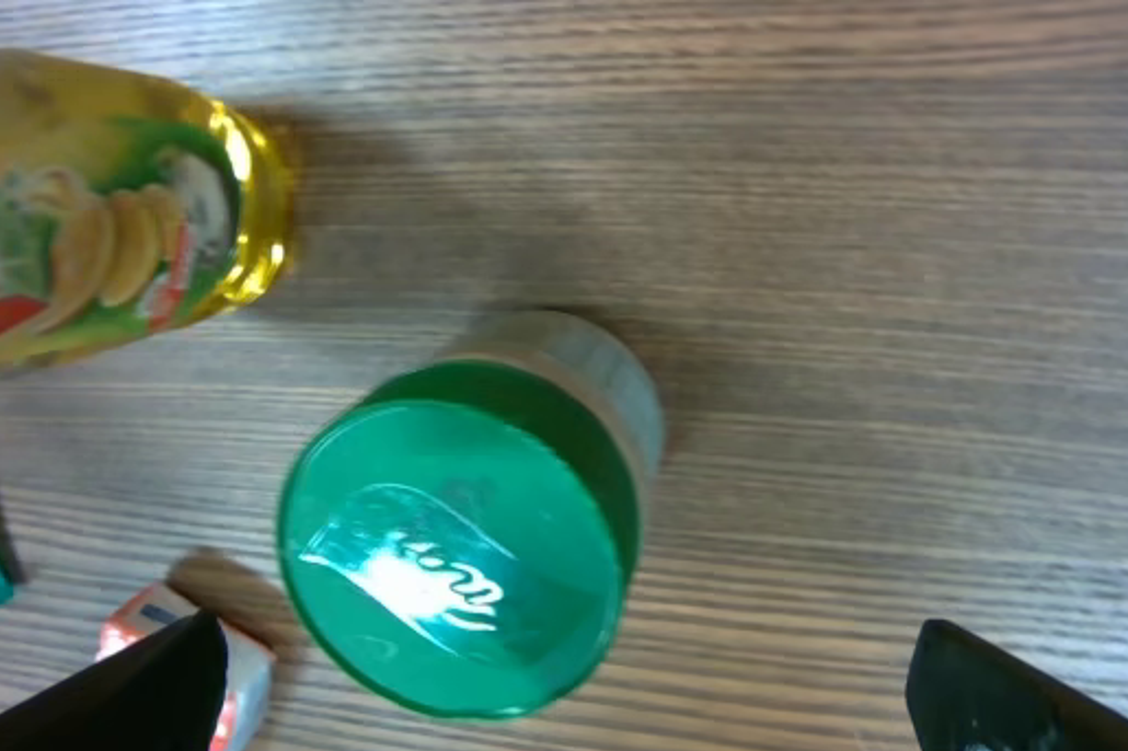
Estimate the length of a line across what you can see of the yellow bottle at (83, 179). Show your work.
Physical size ≈ 6.0 cm
Endpoints: (83, 64), (83, 353)
Size in pixels = 353 − 64 = 289 px
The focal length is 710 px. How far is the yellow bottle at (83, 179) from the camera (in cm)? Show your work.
Depth = focal length × physical size / size in pixels = 710 × 6.0 / 289 = 14.7 cm
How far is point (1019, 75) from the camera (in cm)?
15.8
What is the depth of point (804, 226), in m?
0.18
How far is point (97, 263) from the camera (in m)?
0.14
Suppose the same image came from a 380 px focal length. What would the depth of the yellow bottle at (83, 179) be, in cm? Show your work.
Depth = focal length × physical size / size in pixels = 380 × 6.0 / 289 = 7.9 cm
